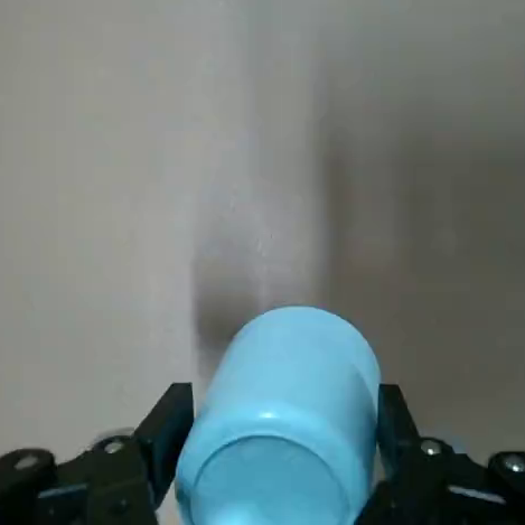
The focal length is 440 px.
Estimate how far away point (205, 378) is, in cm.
19.9
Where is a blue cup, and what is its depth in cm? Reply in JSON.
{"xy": [278, 452], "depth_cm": 11.1}
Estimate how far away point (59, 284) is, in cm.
20.0
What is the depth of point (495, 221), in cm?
18.2
